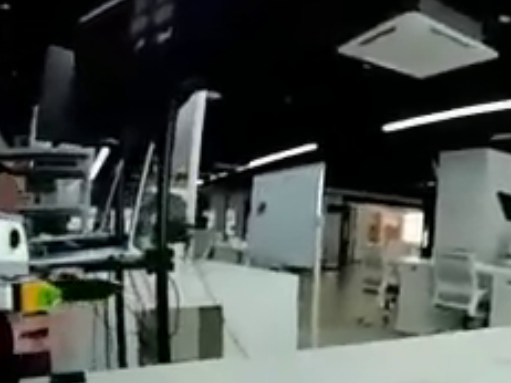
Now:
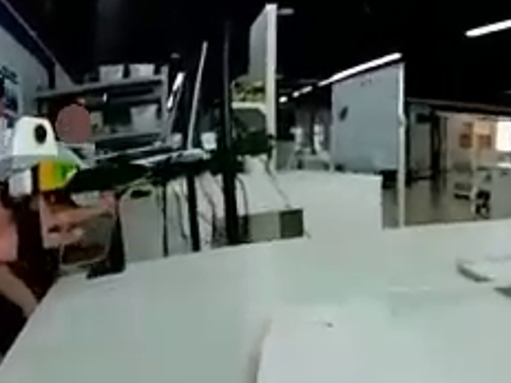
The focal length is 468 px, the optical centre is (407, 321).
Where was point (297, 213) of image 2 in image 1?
[217, 309]
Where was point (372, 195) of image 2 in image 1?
[289, 294]
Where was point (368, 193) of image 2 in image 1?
[285, 291]
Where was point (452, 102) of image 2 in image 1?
[363, 194]
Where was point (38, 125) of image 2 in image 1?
[13, 229]
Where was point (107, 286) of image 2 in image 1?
out of view
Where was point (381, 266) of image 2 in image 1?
out of view
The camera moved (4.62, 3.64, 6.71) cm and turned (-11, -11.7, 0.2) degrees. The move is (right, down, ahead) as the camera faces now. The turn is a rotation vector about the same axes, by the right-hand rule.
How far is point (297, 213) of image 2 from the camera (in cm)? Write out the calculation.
Match in image 1: (217, 309)
Lens distortion: too large to triangulate
Depth ≈ 197.0 cm
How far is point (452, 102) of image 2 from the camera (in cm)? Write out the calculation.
Match in image 1: (363, 194)
Lens distortion: too large to triangulate
Depth ≈ 552.8 cm
